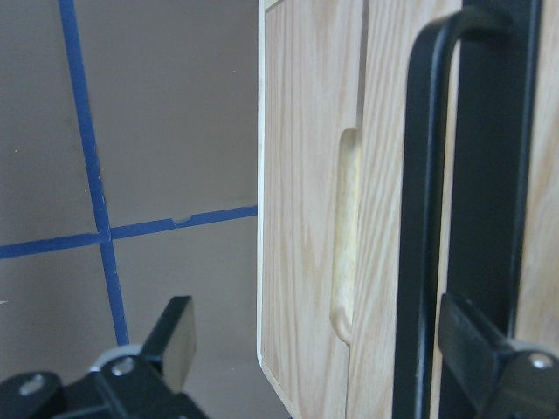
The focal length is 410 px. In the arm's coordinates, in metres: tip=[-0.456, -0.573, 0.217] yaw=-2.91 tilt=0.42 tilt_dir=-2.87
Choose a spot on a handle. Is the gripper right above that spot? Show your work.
Handle: pixel (472, 22)
Where the gripper would land: (203, 211)
Gap right in the image: about 0.039 m
Gap up in the image: about 0.101 m
Image right, in the arm's axes = (cos(yaw), sin(yaw)) = (cos(-2.91), sin(-2.91)) = (-0.973, -0.230)
Image up, in the arm's axes = (-sin(yaw), cos(yaw)) = (0.230, -0.973)
Move = gap right * image right + gap up * image up = 0.039 * (-0.973, -0.230) + 0.101 * (0.230, -0.973) = (-0.015, -0.107) m
Goal = tip + move = (-0.456, -0.573) + (-0.015, -0.107) = (-0.471, -0.680) m
Length of the move = sqrt((-0.015)^2 + (-0.107)^2) = 0.108 m
Lined up (within 0.02 m)? 0.108 >= 0.02, so no
